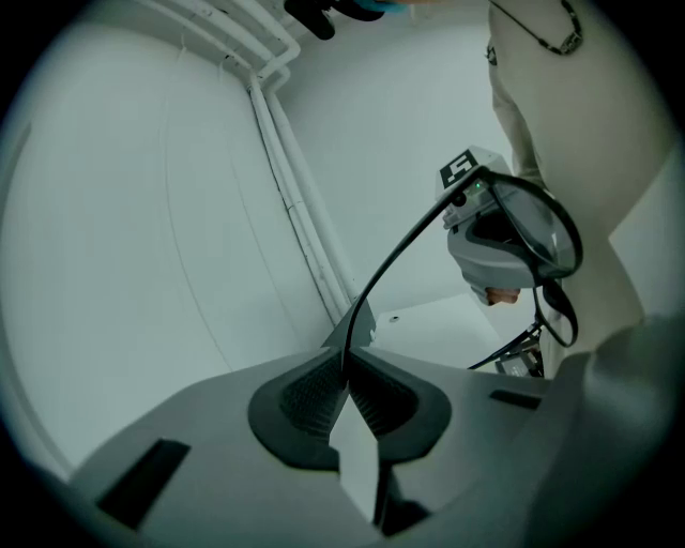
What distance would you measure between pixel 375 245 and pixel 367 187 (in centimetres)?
34.2

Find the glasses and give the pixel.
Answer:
(535,230)

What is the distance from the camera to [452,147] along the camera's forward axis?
680 millimetres

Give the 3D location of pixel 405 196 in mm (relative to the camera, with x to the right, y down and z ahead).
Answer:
(351, -414, 830)

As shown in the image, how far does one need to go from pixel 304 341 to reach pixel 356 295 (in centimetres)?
41.9

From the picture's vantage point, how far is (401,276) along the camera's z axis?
0.933 m

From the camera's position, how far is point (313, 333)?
25.91 inches

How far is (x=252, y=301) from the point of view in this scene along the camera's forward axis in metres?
0.462

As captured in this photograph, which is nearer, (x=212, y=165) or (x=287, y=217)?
(x=212, y=165)

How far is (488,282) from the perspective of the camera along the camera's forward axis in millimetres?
107

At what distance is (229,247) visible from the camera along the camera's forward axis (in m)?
0.443

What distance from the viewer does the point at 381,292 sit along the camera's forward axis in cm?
98.3

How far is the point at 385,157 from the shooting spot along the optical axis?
31.84 inches

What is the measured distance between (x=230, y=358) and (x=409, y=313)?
95.1 cm

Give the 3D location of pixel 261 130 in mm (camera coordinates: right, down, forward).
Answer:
(-473, -823, 713)

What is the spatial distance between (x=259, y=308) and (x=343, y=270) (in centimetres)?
52.6

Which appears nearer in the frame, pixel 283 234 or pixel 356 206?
pixel 283 234
